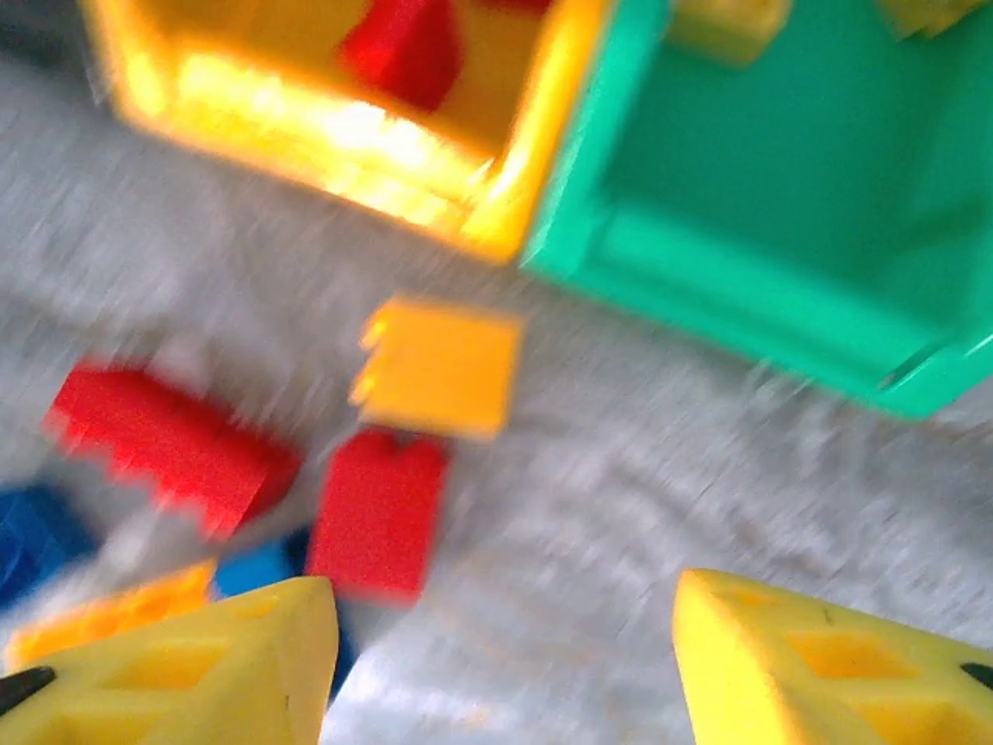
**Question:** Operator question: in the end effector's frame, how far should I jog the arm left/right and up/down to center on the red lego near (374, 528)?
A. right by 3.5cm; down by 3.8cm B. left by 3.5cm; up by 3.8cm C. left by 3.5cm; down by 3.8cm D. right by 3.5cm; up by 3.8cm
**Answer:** C

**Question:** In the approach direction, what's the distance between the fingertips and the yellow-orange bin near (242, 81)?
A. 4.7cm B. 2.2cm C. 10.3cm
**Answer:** C

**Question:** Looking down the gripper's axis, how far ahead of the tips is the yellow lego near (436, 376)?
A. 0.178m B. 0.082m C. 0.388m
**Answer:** B

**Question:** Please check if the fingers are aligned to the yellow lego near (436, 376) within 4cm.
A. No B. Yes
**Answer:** B

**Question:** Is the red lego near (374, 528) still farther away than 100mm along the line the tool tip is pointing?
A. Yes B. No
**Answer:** B

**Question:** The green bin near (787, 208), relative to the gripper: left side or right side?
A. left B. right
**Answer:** B

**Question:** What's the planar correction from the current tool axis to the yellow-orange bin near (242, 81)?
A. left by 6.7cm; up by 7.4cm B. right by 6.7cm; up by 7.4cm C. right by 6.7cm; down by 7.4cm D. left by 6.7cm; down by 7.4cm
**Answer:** A

